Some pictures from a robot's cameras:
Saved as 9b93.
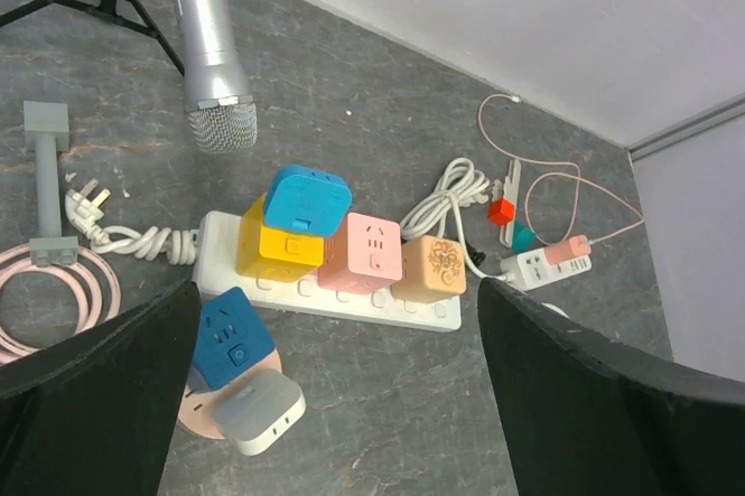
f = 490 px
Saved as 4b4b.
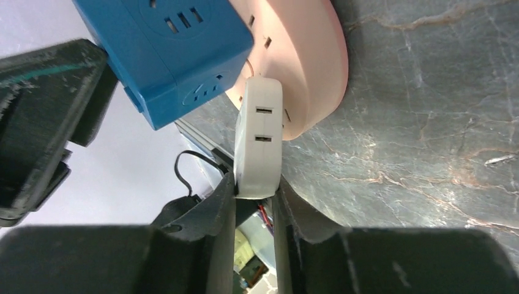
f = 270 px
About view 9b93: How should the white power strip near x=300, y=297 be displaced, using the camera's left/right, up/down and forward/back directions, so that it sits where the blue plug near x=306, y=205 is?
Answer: right: 1.1cm, up: 8.4cm, back: 7.3cm
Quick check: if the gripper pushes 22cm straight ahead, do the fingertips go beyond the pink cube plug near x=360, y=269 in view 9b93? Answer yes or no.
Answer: yes
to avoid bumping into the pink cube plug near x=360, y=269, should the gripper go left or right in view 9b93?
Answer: left
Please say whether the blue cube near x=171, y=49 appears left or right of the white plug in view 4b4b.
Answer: left
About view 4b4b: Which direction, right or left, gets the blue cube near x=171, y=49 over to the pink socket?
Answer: right
